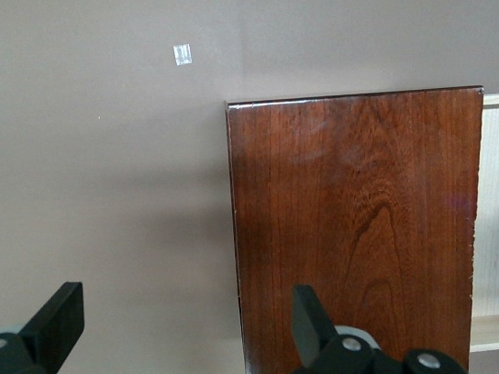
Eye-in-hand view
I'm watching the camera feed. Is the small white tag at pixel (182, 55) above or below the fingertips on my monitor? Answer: In the photo, the small white tag at pixel (182, 55) is above the fingertips.
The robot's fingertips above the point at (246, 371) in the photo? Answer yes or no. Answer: Yes.
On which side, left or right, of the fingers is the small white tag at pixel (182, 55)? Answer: Left, I think.
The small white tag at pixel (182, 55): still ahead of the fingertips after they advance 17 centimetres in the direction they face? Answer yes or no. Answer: Yes.
